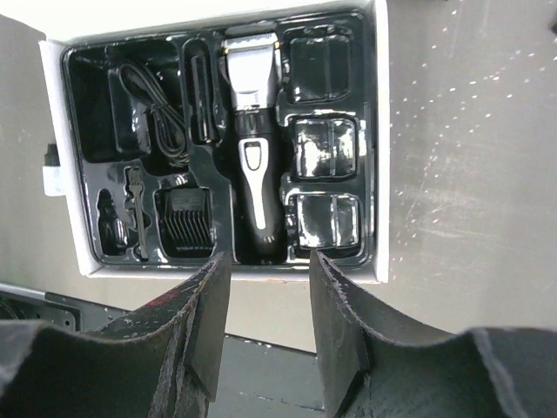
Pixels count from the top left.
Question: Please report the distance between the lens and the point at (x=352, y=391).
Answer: 0.071 m

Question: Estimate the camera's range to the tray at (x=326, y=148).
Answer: 0.268 m

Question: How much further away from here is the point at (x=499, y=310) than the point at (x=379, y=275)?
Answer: 0.044 m

